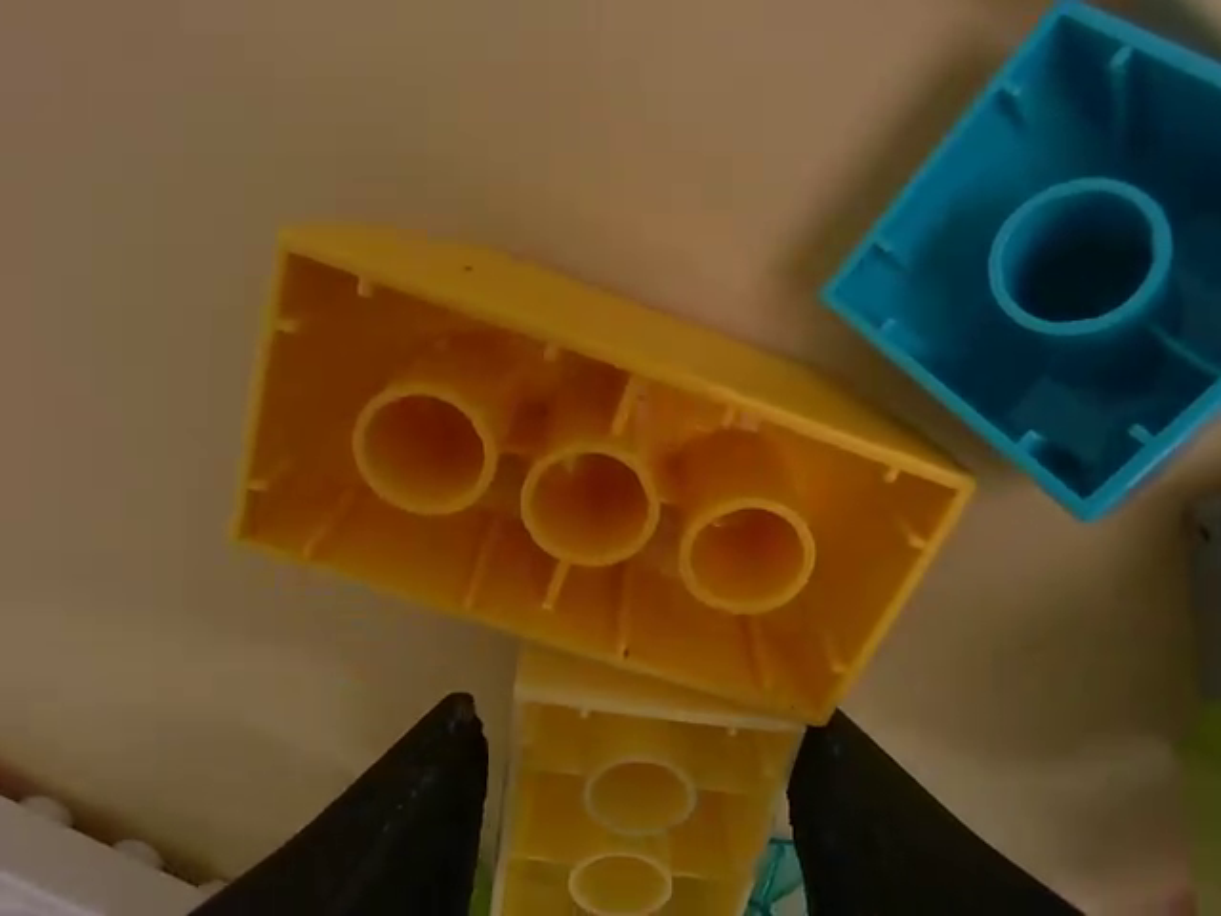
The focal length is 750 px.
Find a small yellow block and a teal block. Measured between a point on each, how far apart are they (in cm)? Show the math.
Small yellow block: pixel (548, 840), depth ≈ 8.9 cm
Teal block: pixel (954, 229), depth ≈ 7.2 cm
Difference in the image plane ≈ 7.9 cm
Depth difference = 8.9 − 7.2 = 1.7 cm
Distance = √(difference in the image plane² + depth difference²) = √(7.9² + 1.7²) = 8.1 cm
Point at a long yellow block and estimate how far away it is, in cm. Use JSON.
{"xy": [575, 321], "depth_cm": 6.7}
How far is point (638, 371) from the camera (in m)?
0.064
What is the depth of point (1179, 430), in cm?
5.7
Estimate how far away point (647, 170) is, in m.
0.078
